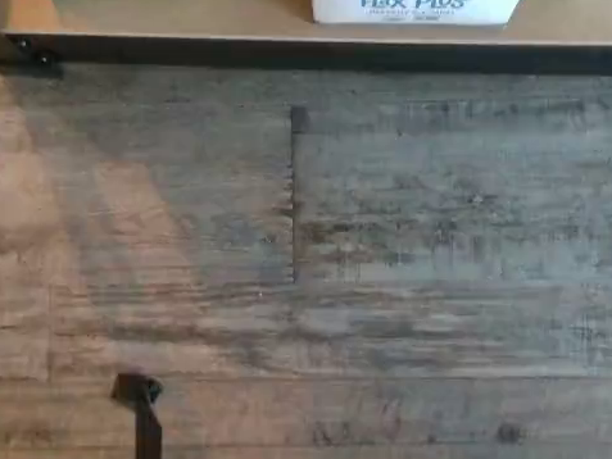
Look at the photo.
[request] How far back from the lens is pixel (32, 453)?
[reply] roughly 575 mm
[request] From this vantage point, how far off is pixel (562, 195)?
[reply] roughly 566 mm
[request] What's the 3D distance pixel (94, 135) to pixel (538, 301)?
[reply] roughly 352 mm
